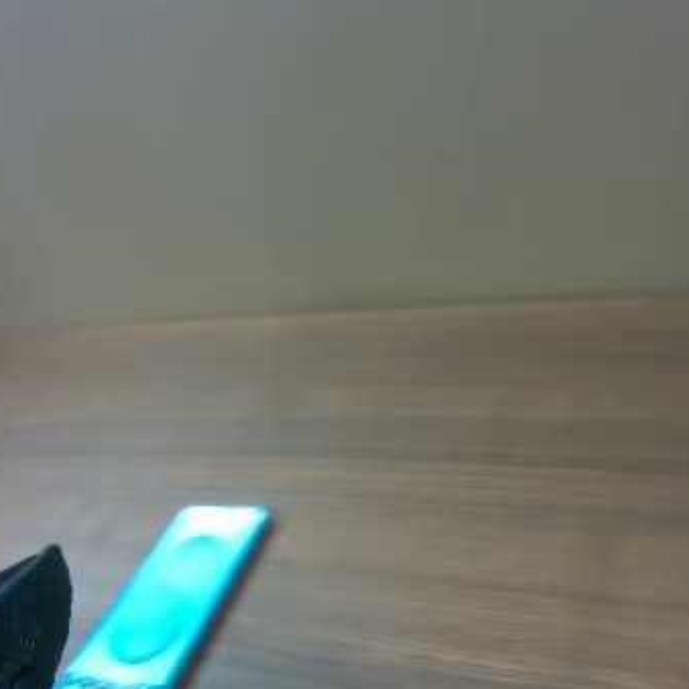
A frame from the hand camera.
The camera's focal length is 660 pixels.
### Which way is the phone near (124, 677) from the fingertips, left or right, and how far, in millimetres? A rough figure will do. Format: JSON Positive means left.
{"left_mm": 141}

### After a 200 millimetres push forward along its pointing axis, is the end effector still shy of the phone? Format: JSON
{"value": false}

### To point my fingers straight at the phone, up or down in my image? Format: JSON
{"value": "down"}

